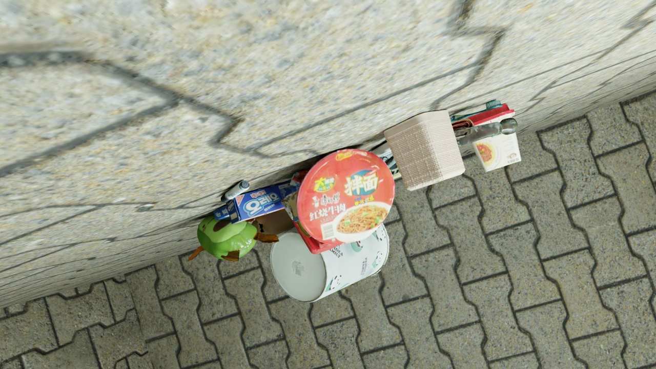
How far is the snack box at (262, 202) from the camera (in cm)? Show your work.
Edge pixels: (227, 210), (297, 188)
Real size ≈ 16.3 cm
Apparent size = sqrt((297 - 227)^2 + (210 - 188)^2) = 73 px
Focal length ≈ 470 px
Depth = focal length * real size / apparent size = 470 * 16.3 / 73 = 104.9 cm
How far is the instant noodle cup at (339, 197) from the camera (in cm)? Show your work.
Edge pixels: (296, 197), (394, 197)
Real size ≈ 18.4 cm
Apparent size = 394 - 296 = 98 px
Depth = focal length * real size / apparent size = 470 * 18.4 / 98 = 88.2 cm
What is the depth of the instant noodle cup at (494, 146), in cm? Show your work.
Edge pixels: (490, 109), (498, 168)
Real size ≈ 12.9 cm
Apparent size = sqrt((498 - 490)^2 + (168 - 109)^2) = 60 px
Depth = focal length * real size / apparent size = 470 * 12.9 / 60 = 101.0 cm
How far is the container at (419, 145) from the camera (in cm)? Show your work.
Edge pixels: (414, 115), (437, 182)
Real size ≈ 11.9 cm
Apparent size = sqrt((437 - 414)^2 + (182 - 115)^2) = 71 px
Depth = focal length * real size / apparent size = 470 * 11.9 / 71 = 78.8 cm
